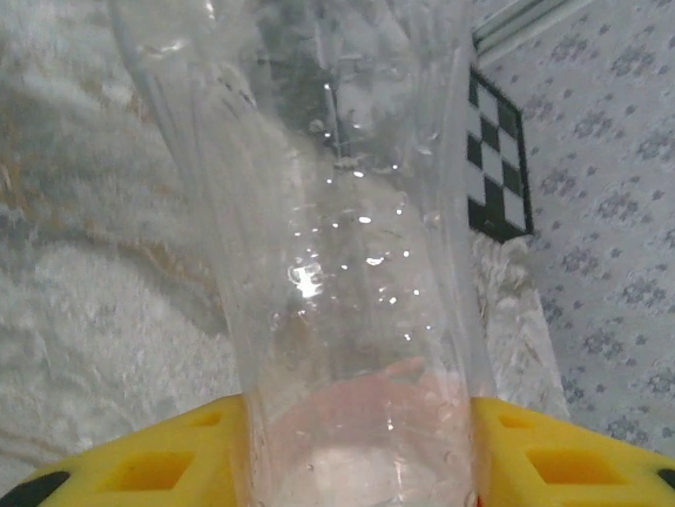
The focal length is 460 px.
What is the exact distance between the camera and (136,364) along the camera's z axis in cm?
25.3

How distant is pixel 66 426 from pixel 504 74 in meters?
0.71

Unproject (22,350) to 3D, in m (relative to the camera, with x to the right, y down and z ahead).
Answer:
(-0.150, 0.046, 0.222)

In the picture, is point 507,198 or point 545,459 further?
point 507,198

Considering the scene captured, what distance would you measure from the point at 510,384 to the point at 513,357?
1.26 inches

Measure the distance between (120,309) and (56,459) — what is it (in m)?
0.08

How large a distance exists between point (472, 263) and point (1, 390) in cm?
41.1

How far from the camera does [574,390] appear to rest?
636mm

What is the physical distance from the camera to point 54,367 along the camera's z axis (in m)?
0.23

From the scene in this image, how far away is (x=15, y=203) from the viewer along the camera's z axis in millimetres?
234

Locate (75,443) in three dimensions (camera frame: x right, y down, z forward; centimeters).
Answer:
(-12.7, 9.2, 22.6)

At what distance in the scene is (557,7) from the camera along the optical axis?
62.0 cm

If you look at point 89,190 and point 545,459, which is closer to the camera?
point 545,459

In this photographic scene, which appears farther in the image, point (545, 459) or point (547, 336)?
point (547, 336)

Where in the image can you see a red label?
(368,419)

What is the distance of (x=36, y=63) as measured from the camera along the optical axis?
258 millimetres

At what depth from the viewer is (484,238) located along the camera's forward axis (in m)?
0.53

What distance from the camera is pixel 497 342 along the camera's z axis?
1.615ft
